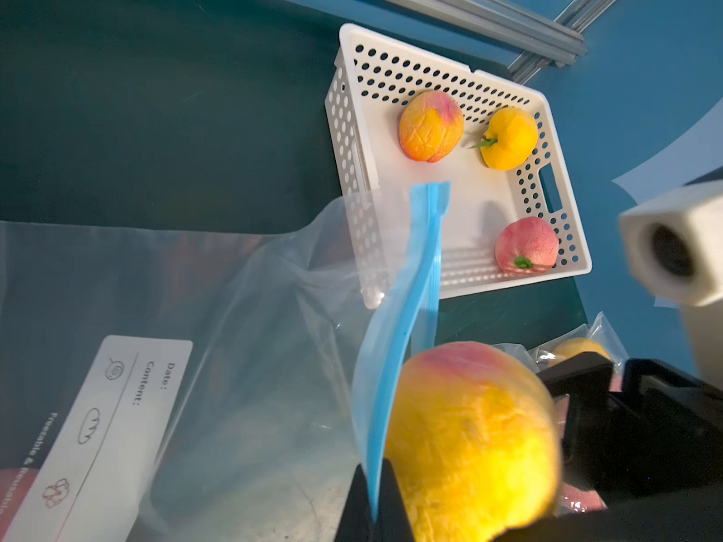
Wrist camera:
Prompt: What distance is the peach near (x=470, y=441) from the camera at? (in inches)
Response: The camera is 3.3 inches from the peach near (x=470, y=441).

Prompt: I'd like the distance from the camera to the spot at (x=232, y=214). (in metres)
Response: 0.283 metres, roughly.

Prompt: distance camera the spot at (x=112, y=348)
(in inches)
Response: It's 8.7 inches away.

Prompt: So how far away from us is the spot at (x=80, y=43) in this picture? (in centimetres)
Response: That's 26.3 centimetres.

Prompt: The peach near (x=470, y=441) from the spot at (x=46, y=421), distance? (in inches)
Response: ~10.3 inches

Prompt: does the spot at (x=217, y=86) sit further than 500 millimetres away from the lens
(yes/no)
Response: no

